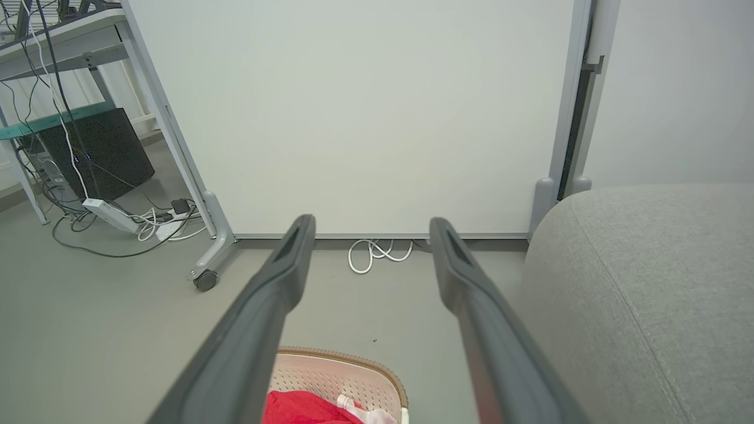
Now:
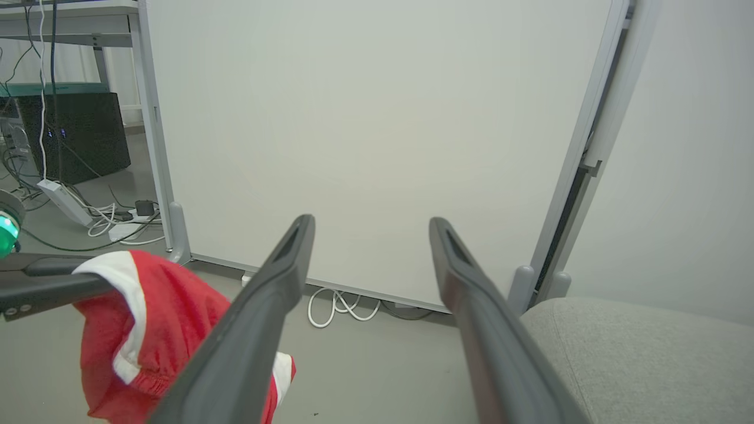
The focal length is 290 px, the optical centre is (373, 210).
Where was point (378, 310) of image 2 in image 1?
[412, 249]
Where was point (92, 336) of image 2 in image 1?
moved
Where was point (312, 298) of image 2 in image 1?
[350, 250]
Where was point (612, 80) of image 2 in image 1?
out of view
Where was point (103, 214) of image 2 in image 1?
[147, 219]
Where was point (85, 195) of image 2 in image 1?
[126, 206]
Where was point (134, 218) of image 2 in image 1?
[174, 217]
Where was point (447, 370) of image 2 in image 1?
hidden
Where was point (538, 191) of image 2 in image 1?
[545, 101]
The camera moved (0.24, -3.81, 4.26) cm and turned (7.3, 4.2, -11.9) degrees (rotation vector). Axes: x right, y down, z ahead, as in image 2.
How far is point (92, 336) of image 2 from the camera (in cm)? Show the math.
Match in image 1: it moved, so can't triangulate
Estimated depth: about 18.0 cm
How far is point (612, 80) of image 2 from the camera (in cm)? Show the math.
Match in image 1: out of view, so can't triangulate
Estimated depth: about 51.1 cm
